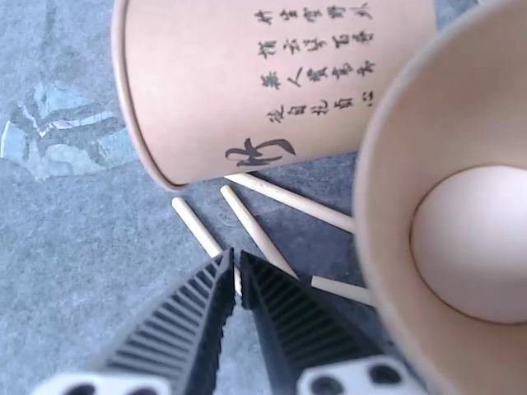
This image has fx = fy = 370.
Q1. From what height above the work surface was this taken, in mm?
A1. 154 mm

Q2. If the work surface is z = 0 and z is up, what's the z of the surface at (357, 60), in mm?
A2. 61 mm

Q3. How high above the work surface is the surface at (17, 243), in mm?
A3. 0 mm

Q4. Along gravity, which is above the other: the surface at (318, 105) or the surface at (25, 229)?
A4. the surface at (318, 105)

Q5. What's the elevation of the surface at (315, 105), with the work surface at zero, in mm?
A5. 56 mm

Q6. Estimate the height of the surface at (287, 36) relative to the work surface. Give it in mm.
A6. 67 mm

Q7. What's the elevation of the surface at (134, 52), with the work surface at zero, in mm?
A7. 72 mm

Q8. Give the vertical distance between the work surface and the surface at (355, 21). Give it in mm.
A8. 65 mm

